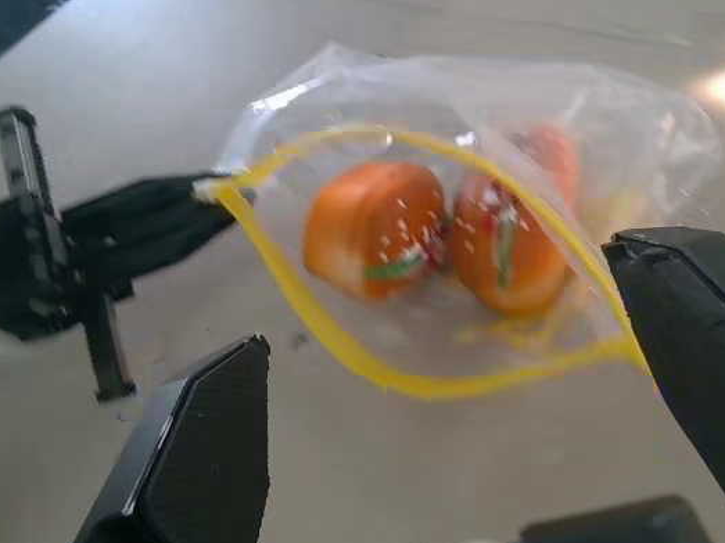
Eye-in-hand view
the point at (233, 14) z-depth = 426 millimeters
the point at (3, 326) depth value = 200 millimeters
deeper object, the point at (162, 387) vs the point at (381, 290) = the point at (381, 290)
the point at (423, 319) range from camera = 237 millimeters
the point at (363, 276) distance from lens = 209 millimeters
distance the point at (233, 14) to the point at (363, 276) = 314 millimeters
